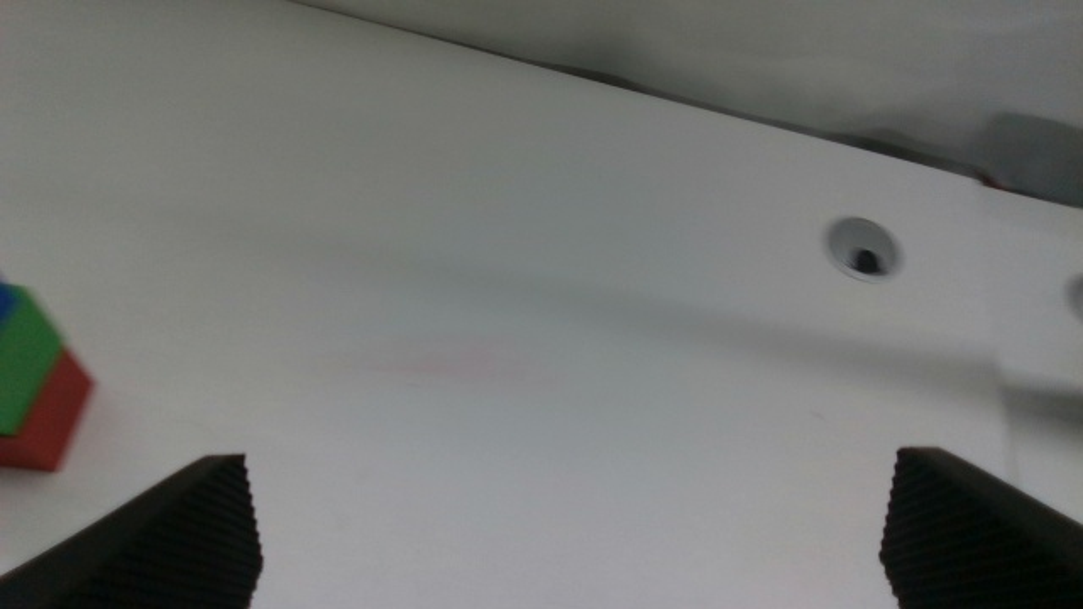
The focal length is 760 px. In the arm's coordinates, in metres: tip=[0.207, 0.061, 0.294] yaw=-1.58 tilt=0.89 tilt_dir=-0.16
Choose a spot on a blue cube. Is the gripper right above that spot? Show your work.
Blue cube: at (9, 300)
Spot straight below the gripper: below the picture
Error right in the picture ≈ -0.196 m
Error up in the picture ≈ 0.126 m
Picture right, in the arm's axes = (cos(yaw), sin(yaw)) = (cos(-1.58), sin(-1.58)) = (-0.009, -1.000)
Picture up, in the arm's axes = (-sin(yaw), cos(yaw)) = (1.000, -0.009)
Move = error right × picture right + error up × picture up = -0.196 × (-0.009, -1.000) + 0.126 × (1.000, -0.009) = (0.128, 0.195) m
Goal = tip + move = (0.207, 0.061) + (0.128, 0.195) = (0.335, 0.256) m
Distance to move = √(0.128² + 0.195²) = 0.233 m
Lined up (within 0.02 m)? 0.233 ≥ 0.02, so no
